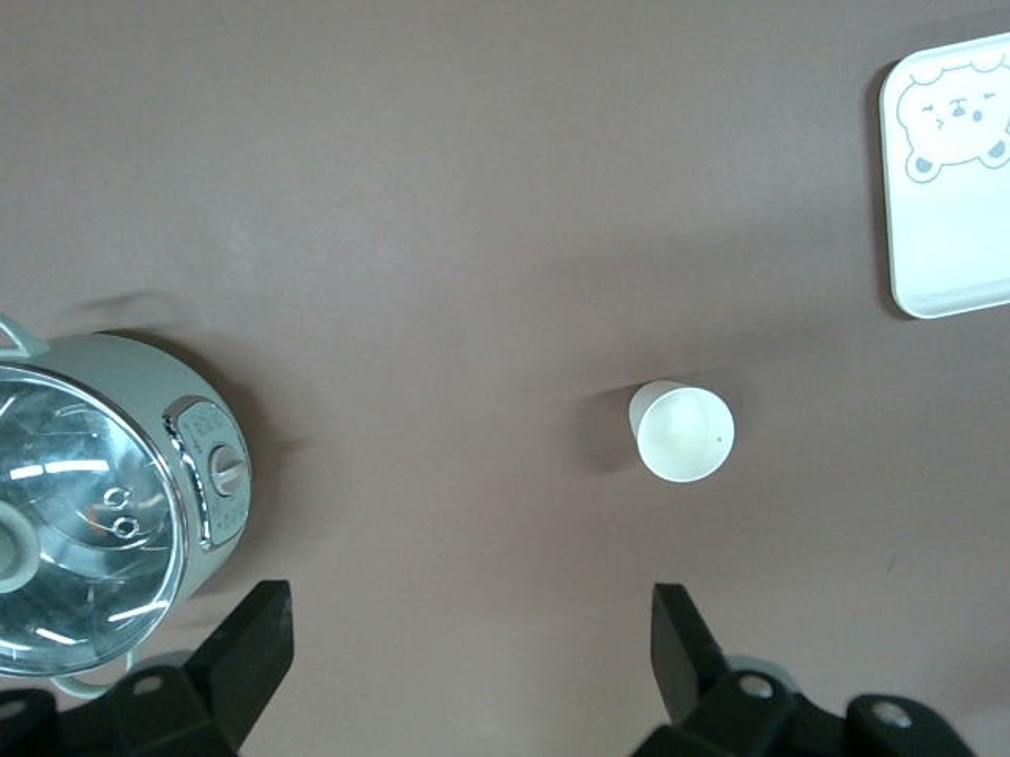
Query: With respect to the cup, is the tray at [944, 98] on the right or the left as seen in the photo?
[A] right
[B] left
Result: A
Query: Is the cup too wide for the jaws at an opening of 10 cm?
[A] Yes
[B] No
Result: B
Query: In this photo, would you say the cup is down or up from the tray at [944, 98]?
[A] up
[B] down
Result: B
